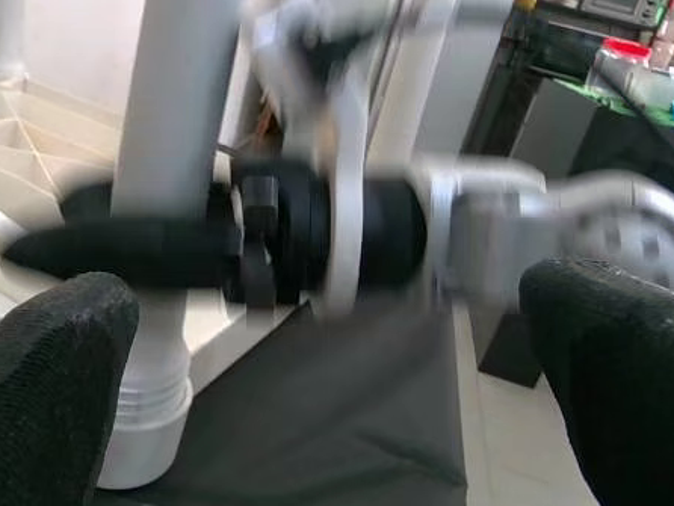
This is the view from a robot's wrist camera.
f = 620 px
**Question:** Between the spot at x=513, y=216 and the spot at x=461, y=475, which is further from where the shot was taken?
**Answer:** When the spot at x=461, y=475 and the spot at x=513, y=216 are compared by camera distance, the farther is the spot at x=461, y=475.

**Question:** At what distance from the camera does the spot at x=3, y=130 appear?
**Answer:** The spot at x=3, y=130 appears at a camera distance of 0.520 m.

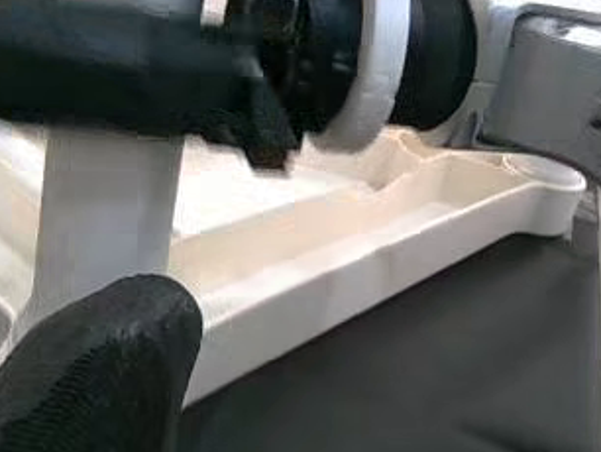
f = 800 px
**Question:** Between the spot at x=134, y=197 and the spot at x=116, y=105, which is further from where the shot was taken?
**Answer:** When the spot at x=116, y=105 and the spot at x=134, y=197 are compared by camera distance, the farther is the spot at x=134, y=197.

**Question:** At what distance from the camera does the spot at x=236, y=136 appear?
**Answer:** The spot at x=236, y=136 appears at a camera distance of 0.207 m.

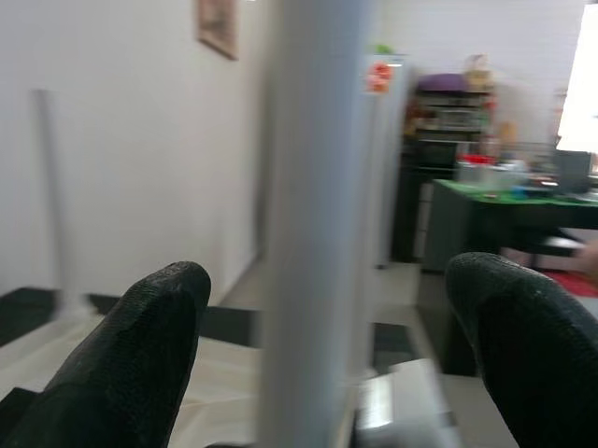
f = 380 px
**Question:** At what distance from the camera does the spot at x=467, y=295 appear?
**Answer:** The spot at x=467, y=295 appears at a camera distance of 0.087 m.

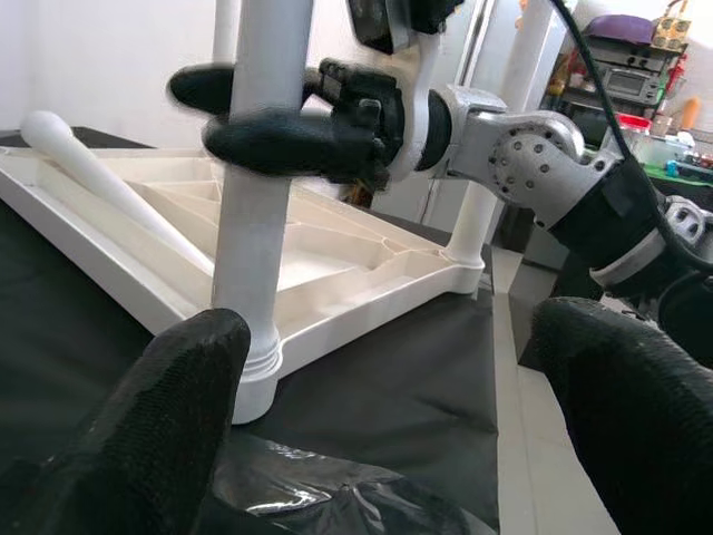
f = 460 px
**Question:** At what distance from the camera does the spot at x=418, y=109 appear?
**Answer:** The spot at x=418, y=109 appears at a camera distance of 0.242 m.

